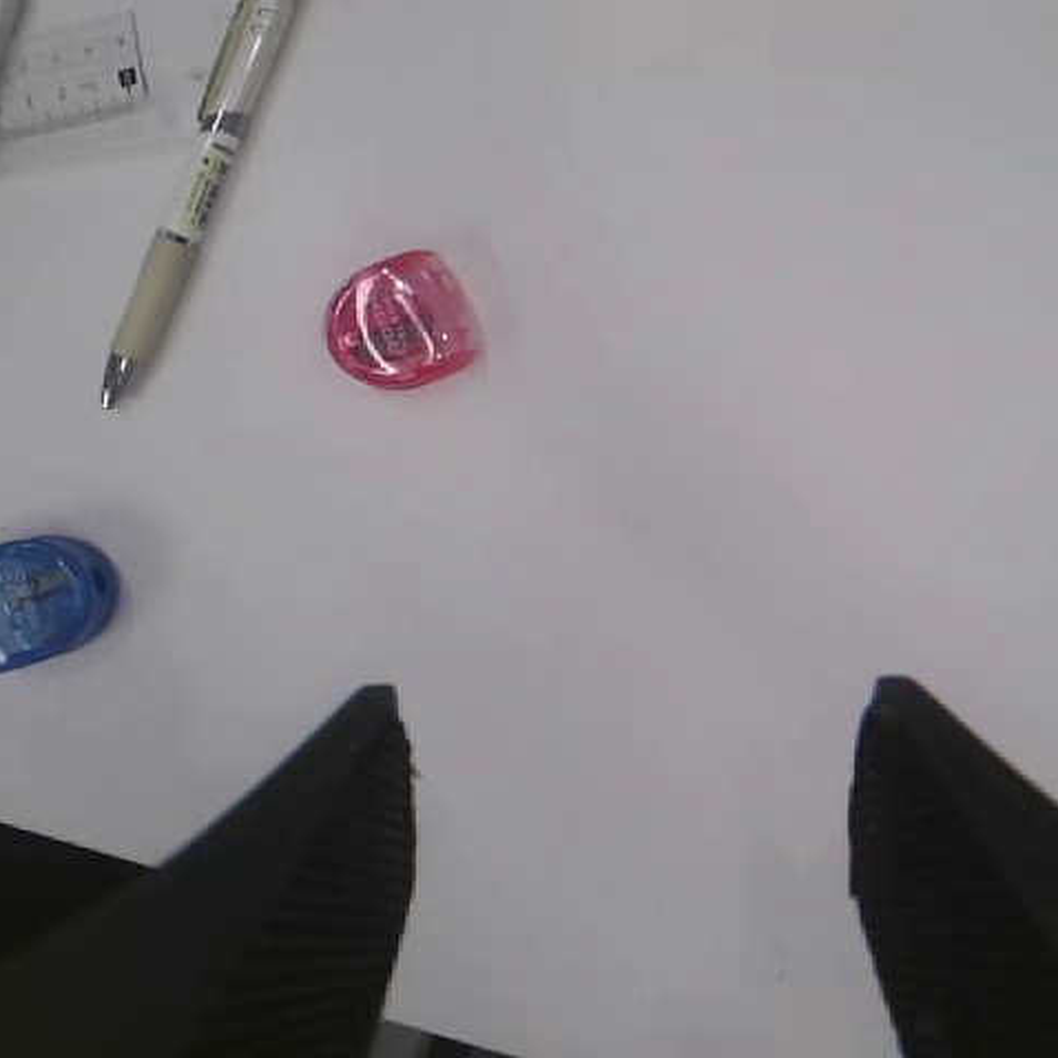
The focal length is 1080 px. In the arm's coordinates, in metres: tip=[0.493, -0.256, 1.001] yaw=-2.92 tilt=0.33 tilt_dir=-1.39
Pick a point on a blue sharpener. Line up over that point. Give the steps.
Blue sharpener: at (36, 598)
Spot straight below the gripper: (604, 500)
Offset right in the picture: about -0.162 m
Offset up in the picture: about -0.025 m
Picture right, in the arm's axes = (cos(yaw), sin(yaw)) = (cos(-2.92), sin(-2.92)) = (-0.976, -0.220)
Picture up, in the arm's axes = (-sin(yaw), cos(yaw)) = (0.220, -0.976)
Move = offset right * picture right + offset up * picture up = -0.162 * (-0.976, -0.220) + (-0.025) * (0.220, -0.976) = (0.153, 0.060) m
New position = tip + move = (0.493, -0.256) + (0.153, 0.060) = (0.646, -0.196) m
Distance to move = sqrt(0.153^2 + 0.060^2) = 0.164 m
Lined up to begin with (within 0.02 m)? 0.164 >= 0.02, so no
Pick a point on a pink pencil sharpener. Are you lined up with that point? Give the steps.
Pink pencil sharpener: at (403, 328)
Spot straight below the gripper: (604, 500)
Offset right in the picture: about -0.058 m
Offset up in the picture: about 0.052 m
Picture right, in the arm's axes = (cos(yaw), sin(yaw)) = (cos(-2.92), sin(-2.92)) = (-0.976, -0.220)
Picture up, in the arm's axes = (-sin(yaw), cos(yaw)) = (0.220, -0.976)
Move = offset right * picture right + offset up * picture up = -0.058 * (-0.976, -0.220) + 0.052 * (0.220, -0.976) = (0.068, -0.038) m
New position = tip + move = (0.493, -0.256) + (0.068, -0.038) = (0.561, -0.294) m
Distance to move = sqrt(0.068^2 + (-0.038)^2) = 0.078 m
Lined up (within 0.02 m)? 0.078 >= 0.02, so no
